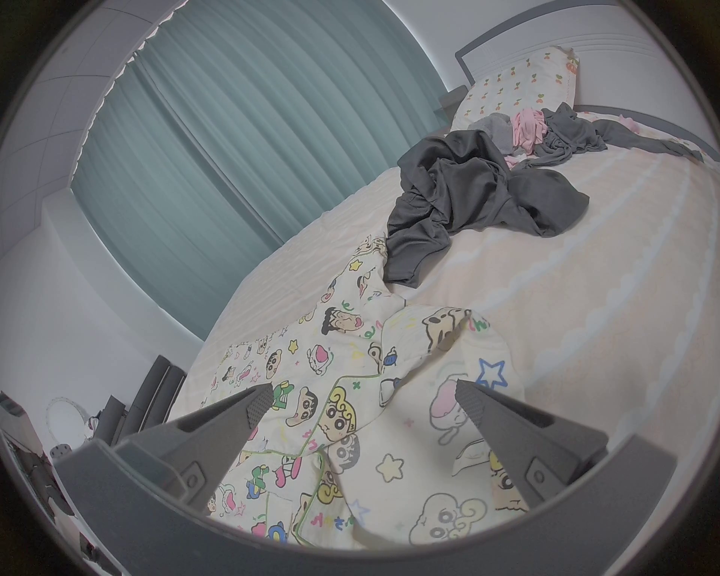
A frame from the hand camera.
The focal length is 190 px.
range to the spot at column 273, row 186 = 1.206 meters
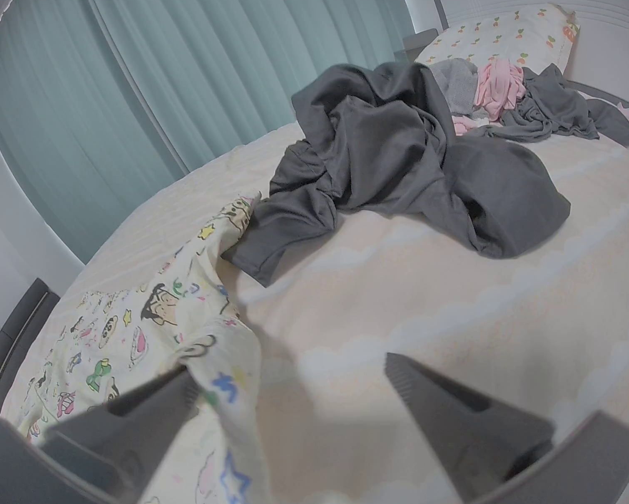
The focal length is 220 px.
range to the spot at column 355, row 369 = 0.110 meters
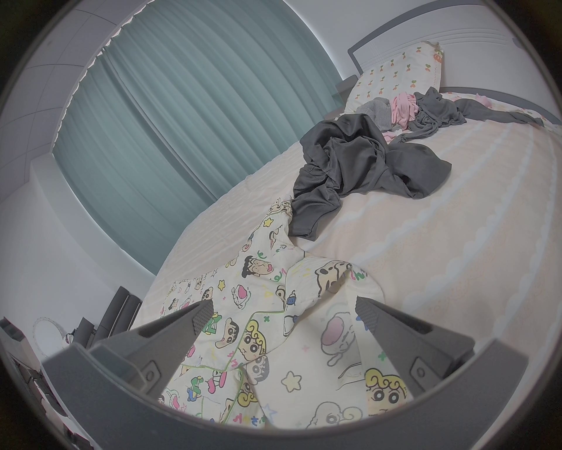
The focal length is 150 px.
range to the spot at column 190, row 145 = 1.149 meters
